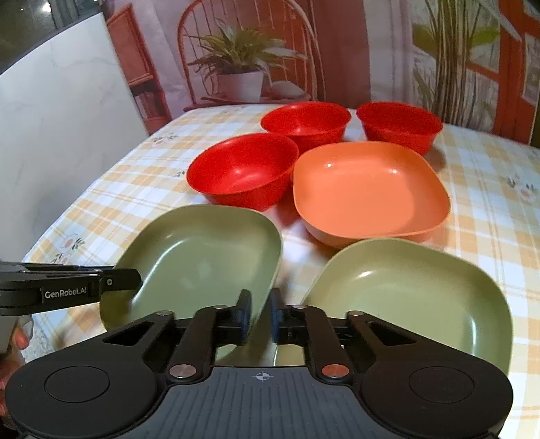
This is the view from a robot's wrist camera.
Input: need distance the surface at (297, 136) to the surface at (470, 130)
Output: 34.8 cm
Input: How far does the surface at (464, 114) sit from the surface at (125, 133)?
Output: 122.6 cm
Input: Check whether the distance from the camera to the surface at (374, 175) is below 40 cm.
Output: yes
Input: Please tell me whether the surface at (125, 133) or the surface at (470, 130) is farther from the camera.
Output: the surface at (125, 133)
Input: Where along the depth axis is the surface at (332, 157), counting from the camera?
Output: 28.7 cm
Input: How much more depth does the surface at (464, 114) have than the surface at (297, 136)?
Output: 11.1 cm
